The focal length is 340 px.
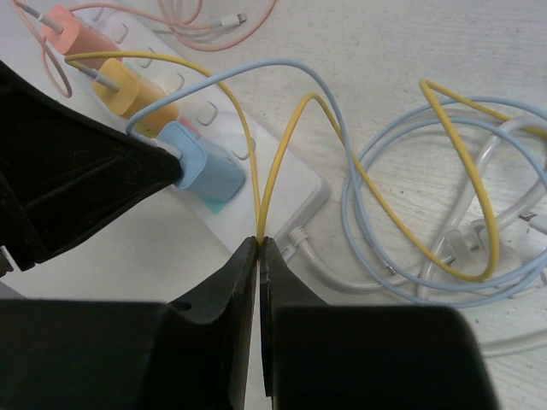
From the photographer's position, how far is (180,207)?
10.99 inches

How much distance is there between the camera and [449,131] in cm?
19.5

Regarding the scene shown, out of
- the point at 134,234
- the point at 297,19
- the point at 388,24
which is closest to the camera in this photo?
the point at 388,24

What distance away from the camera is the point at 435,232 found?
20.4 centimetres

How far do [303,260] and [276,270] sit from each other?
0.424 ft

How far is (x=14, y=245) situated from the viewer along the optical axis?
0.407ft

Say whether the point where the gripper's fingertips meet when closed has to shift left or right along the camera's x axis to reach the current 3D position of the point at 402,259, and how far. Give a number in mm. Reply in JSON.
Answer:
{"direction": "right", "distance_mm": 87}

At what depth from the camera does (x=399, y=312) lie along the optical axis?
0.04 metres

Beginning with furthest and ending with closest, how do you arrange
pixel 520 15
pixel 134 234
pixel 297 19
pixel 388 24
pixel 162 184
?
pixel 134 234 → pixel 297 19 → pixel 388 24 → pixel 520 15 → pixel 162 184

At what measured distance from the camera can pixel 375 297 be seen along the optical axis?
0.700 ft

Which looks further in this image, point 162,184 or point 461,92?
point 461,92

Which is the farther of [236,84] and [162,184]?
[236,84]

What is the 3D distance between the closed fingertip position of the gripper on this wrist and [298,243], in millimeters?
78

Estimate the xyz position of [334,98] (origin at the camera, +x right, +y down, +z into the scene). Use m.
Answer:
(0.043, -0.079, 0.237)

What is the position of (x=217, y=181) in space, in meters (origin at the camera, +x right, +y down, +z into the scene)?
(-0.034, -0.017, 0.201)

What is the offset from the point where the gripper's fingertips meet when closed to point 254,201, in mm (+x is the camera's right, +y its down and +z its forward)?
(-7, -22, 72)

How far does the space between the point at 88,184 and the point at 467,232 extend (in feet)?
0.67

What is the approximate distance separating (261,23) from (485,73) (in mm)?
167

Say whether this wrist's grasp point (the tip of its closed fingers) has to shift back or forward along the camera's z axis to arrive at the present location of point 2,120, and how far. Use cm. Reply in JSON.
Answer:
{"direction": "back", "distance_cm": 3.2}

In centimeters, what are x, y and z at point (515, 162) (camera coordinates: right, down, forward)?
(13.9, -2.7, 19.1)

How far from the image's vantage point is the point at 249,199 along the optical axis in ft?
0.73

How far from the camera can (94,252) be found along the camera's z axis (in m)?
0.31

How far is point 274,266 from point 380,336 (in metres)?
0.08

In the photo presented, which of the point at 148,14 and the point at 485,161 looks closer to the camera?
the point at 485,161

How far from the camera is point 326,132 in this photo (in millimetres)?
237

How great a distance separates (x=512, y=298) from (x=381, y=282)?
7.1cm

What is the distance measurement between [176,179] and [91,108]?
8.49 inches
